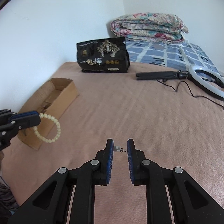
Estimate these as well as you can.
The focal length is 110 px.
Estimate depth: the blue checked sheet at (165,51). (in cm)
Looks like 60 cm.
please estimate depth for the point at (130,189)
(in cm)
It's roughly 16 cm from the lens.
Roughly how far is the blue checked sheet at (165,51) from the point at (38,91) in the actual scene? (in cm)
About 80 cm, straight-line.
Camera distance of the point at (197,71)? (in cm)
Roughly 36 cm from the viewpoint.
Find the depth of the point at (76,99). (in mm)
Around 356 mm.
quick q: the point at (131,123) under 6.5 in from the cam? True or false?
false
